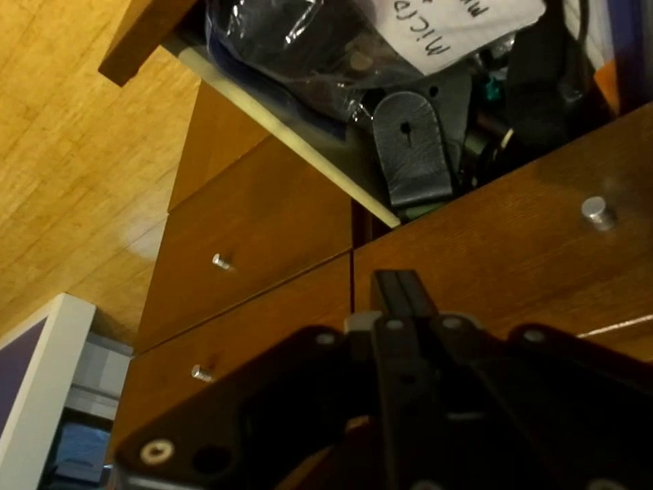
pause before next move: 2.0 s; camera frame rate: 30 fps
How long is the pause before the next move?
The pause before the next move is 2.0 s.

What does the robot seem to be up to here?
It seems to be working at an open drawer full of odds and ends, perhaps to open or close it, or to get something out.

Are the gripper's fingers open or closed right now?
Closed, or nearly so.

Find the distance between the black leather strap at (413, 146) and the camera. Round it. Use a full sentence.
Seen from the camera, the black leather strap at (413, 146) lies at a depth of 14 in.

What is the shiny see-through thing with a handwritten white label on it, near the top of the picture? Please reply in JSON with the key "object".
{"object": "plastic bag"}

